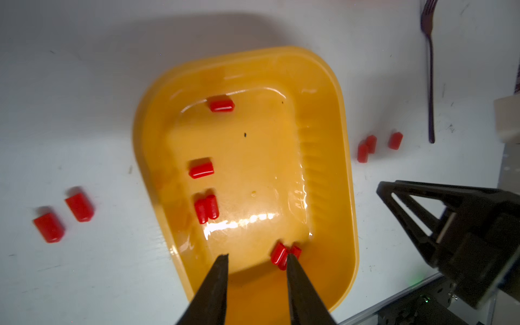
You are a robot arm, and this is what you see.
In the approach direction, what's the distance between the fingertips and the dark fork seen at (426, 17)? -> Only counting the approach direction, the dark fork seen at (426, 17) is forward of the fingertip plane by 24.5 centimetres.
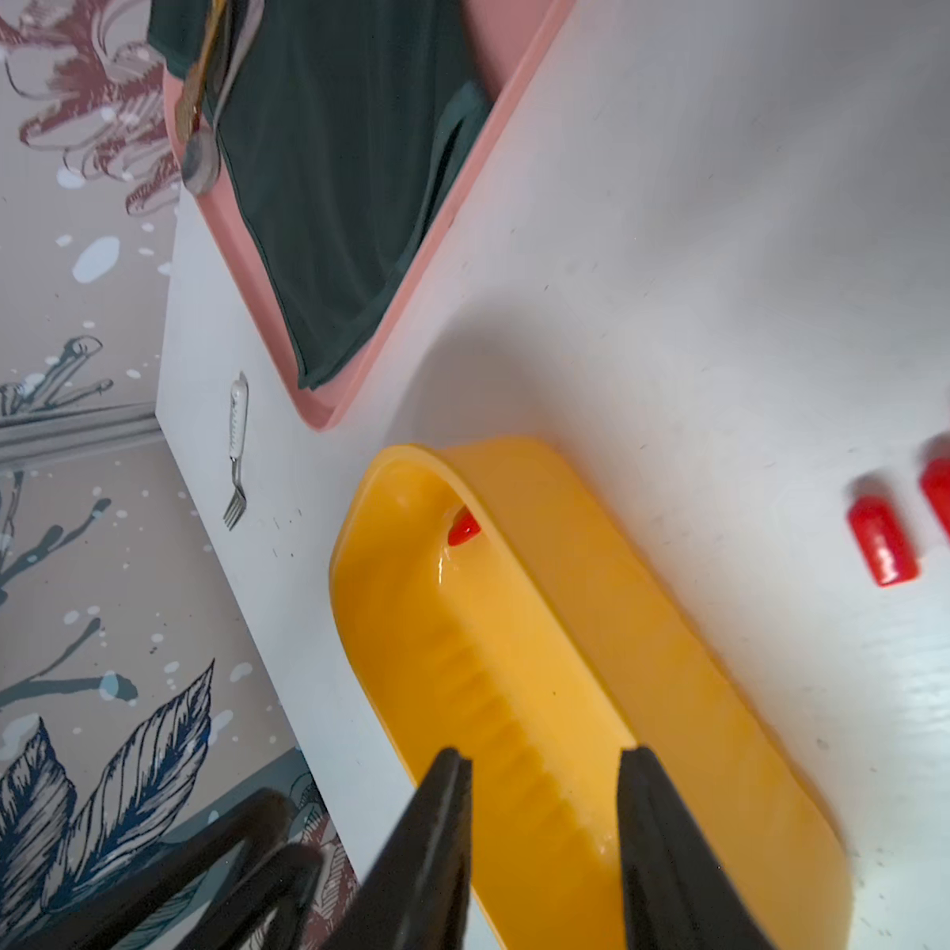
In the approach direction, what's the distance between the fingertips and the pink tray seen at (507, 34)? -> Only counting the approach direction, the pink tray seen at (507, 34) is forward of the fingertip plane by 17.8 centimetres.
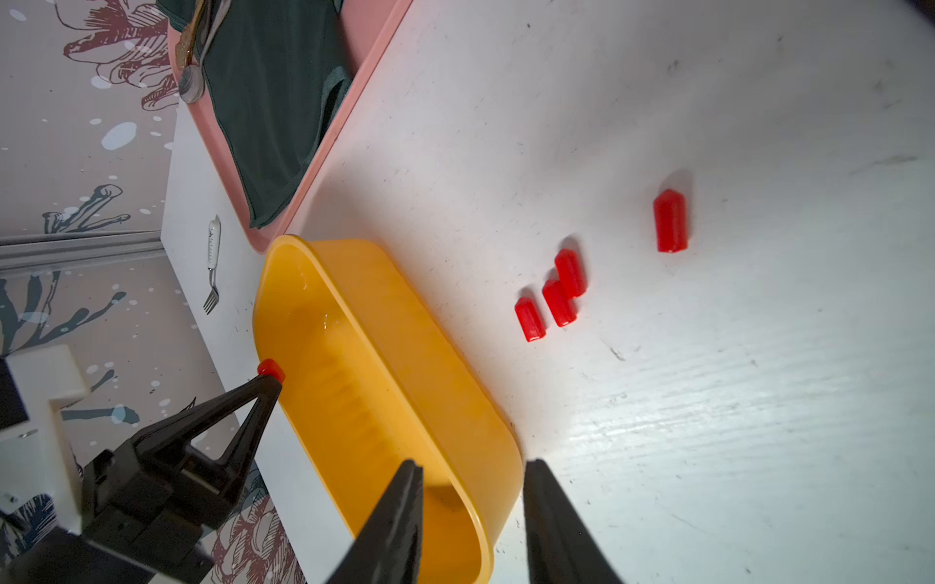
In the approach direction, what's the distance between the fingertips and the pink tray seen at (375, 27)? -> Only counting the approach direction, the pink tray seen at (375, 27) is forward of the fingertip plane by 19.8 centimetres.
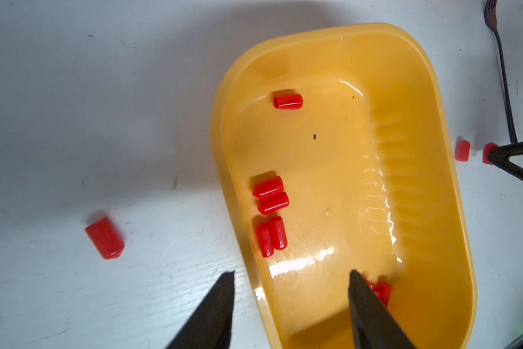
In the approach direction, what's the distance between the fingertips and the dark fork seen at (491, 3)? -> Only counting the approach direction, the dark fork seen at (491, 3) is forward of the fingertip plane by 27.6 centimetres.
